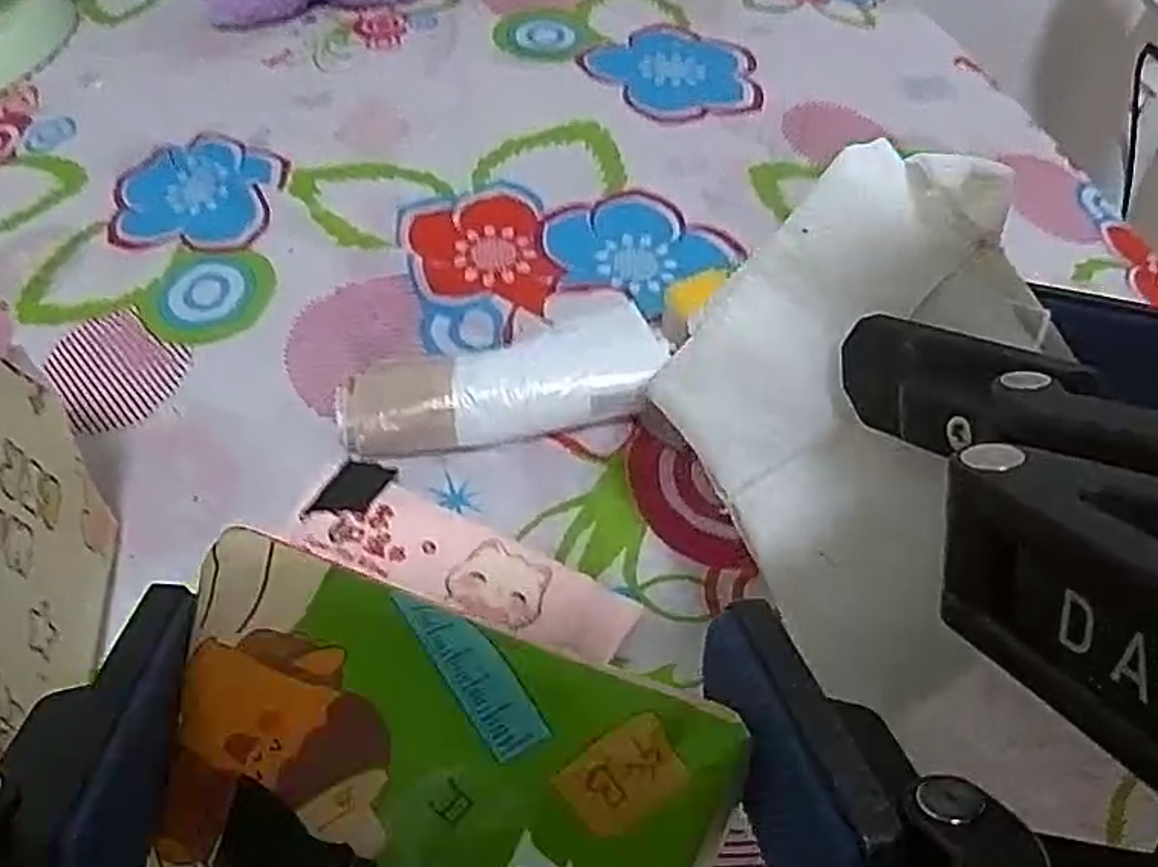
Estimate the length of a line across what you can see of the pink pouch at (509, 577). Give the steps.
Real size ≈ 8.9 cm
Edges: (316, 496), (629, 628)
Size in the image = √((629 - 316)² + (628 - 496)²) = 340 px
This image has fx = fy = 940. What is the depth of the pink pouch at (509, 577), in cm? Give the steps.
Distance from the camera = focal length · real size / size in the image = 940 · 8.9 / 340 = 24.6 cm
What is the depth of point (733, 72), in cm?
41.2
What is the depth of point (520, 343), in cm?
26.9
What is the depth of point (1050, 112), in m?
0.75
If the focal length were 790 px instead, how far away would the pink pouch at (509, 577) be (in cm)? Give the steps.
Distance from the camera = focal length · real size / size in the image = 790 · 8.9 / 340 = 20.7 cm
